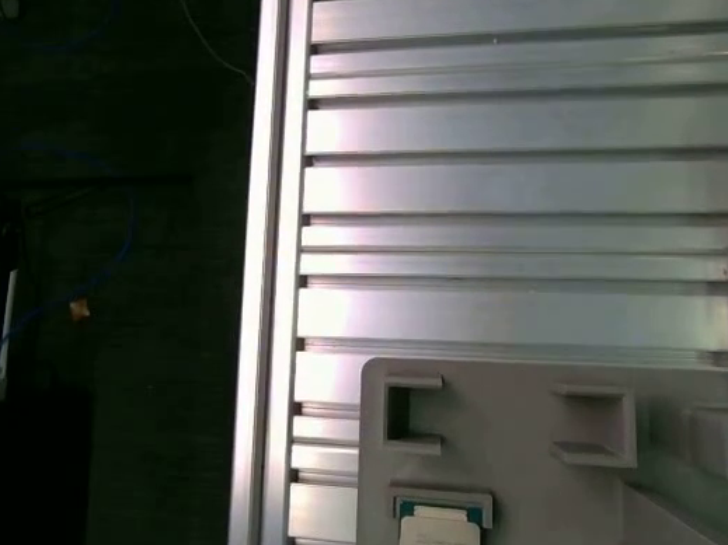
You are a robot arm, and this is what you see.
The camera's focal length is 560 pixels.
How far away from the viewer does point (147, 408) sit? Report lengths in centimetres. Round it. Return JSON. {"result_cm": 124}
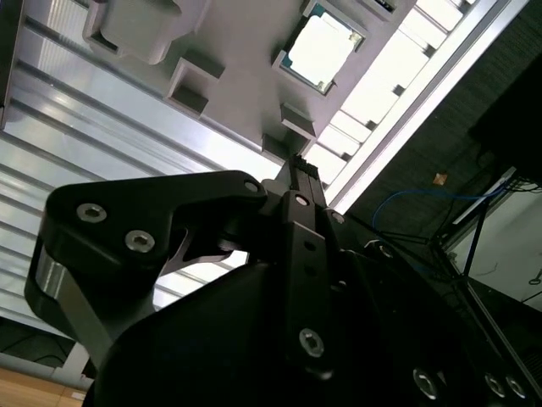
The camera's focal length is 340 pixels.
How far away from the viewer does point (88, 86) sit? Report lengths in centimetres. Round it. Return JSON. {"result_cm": 31}
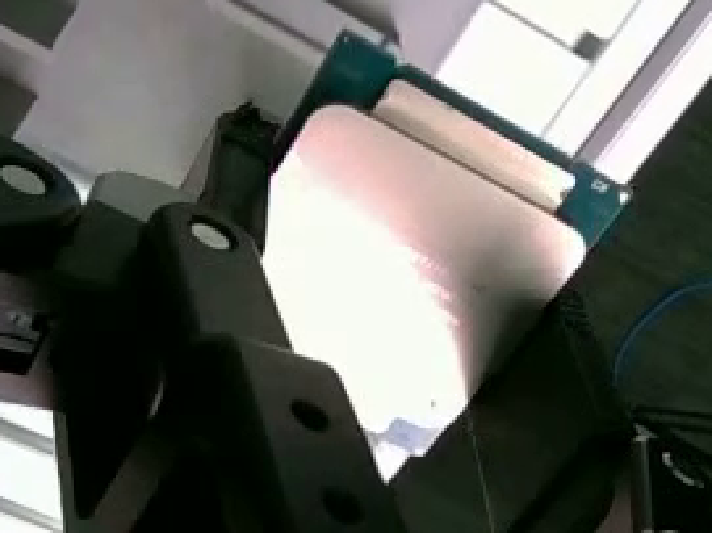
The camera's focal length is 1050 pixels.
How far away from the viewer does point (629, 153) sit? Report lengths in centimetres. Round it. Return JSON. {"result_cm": 36}
